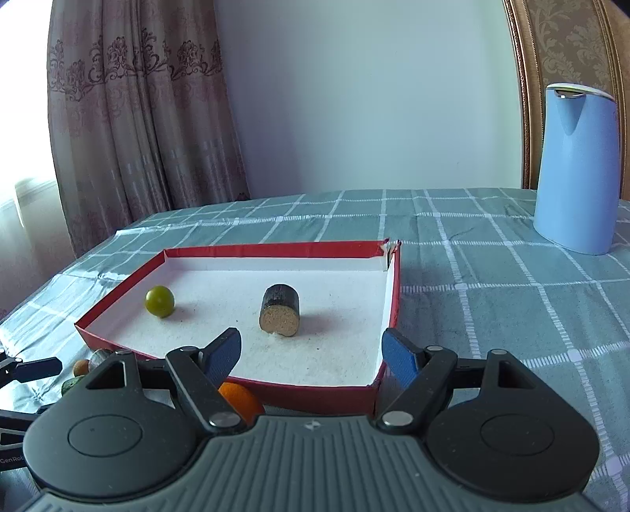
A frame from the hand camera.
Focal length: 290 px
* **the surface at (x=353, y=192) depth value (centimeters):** 62.9
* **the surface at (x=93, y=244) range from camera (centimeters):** 82.7
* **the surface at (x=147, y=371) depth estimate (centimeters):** 7.7
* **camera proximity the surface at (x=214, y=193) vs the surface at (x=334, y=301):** surface at (x=334, y=301)
